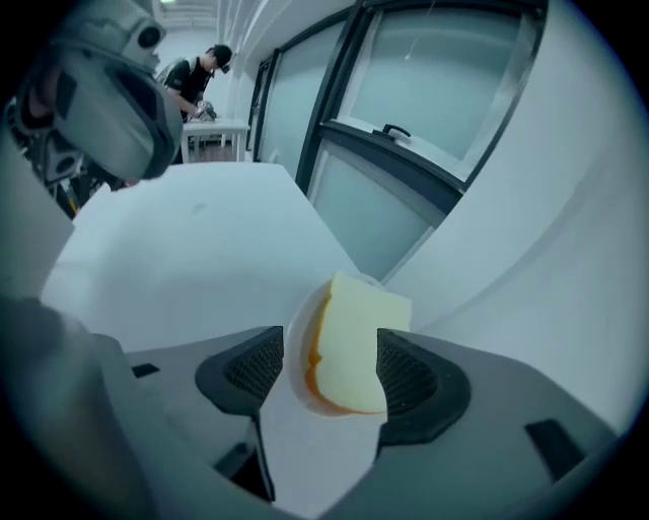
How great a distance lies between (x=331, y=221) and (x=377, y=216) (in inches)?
14.16

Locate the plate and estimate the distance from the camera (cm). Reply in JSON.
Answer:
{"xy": [296, 358], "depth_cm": 13.5}

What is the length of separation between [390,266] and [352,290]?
55.6 centimetres

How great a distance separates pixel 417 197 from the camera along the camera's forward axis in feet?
1.608

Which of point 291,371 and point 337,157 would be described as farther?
point 337,157

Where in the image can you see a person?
[198,70]

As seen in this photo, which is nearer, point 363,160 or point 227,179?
point 227,179

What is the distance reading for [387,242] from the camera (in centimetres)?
65.3

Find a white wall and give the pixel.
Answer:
(567, 234)

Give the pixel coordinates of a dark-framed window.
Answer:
[437, 81]

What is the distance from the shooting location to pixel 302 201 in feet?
1.110

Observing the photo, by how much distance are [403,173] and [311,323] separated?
1.812 feet

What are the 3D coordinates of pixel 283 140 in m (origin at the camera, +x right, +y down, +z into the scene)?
(-0.412, -1.140, 1.260)

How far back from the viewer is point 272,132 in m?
1.469

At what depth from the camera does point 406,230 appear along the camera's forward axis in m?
0.568

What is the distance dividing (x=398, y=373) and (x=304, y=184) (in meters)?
1.111

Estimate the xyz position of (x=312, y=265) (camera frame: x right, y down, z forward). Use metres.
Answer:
(-0.019, 0.012, 0.224)

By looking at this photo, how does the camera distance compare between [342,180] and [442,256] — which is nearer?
[442,256]

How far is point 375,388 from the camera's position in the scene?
0.414ft

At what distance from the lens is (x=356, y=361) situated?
139mm

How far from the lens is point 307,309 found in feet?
0.576

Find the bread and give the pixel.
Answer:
[357, 340]
